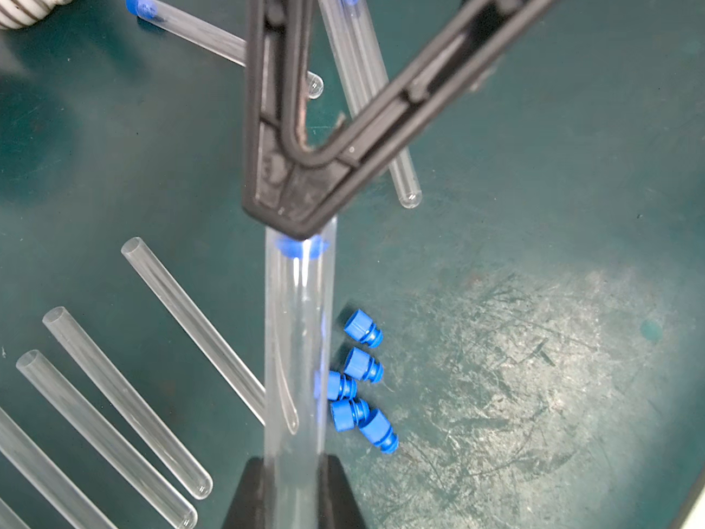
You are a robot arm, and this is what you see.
- depth at the stopper at (297, 246): 0.070 meters
- the surface at (570, 434)–the stopper at (297, 246) distance: 0.218 meters
- depth to the surface at (191, 285): 0.222 meters
